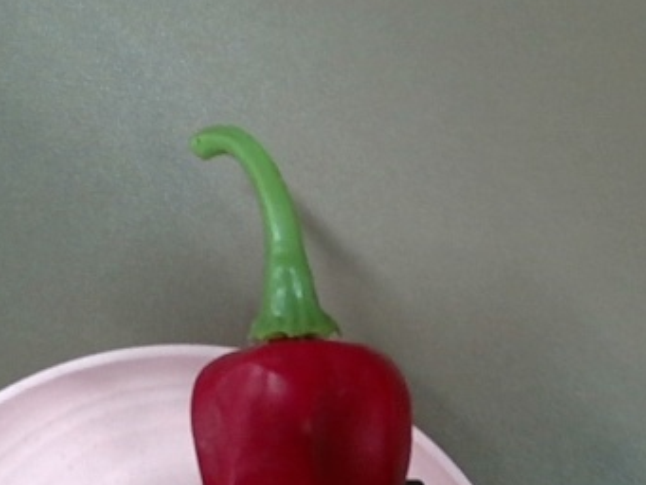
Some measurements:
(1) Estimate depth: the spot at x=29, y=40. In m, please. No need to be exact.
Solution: 0.23 m.
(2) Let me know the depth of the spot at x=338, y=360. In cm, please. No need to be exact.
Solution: 14 cm.
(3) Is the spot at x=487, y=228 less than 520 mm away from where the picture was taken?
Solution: Yes.
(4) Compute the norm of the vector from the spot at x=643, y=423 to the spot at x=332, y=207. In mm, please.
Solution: 121 mm.
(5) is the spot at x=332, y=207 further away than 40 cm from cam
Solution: No.
